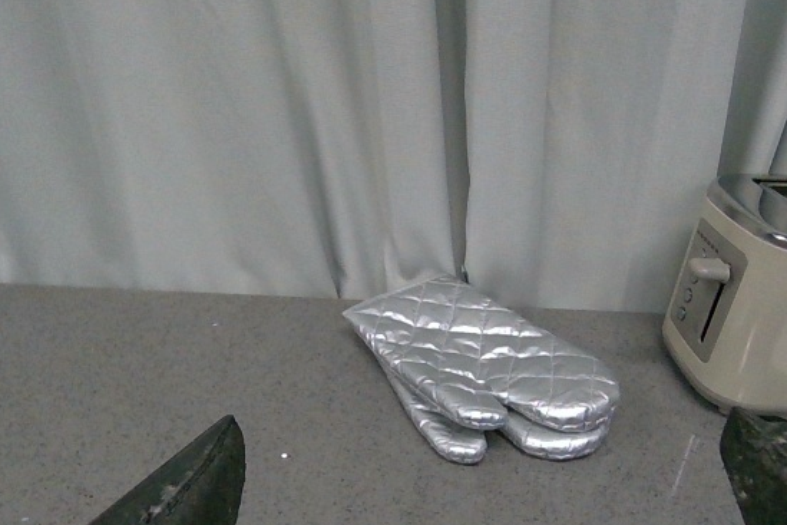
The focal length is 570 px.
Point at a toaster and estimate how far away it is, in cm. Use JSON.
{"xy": [771, 329], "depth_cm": 47.3}
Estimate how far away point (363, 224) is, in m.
0.662
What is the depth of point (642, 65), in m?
0.536
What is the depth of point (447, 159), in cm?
60.7
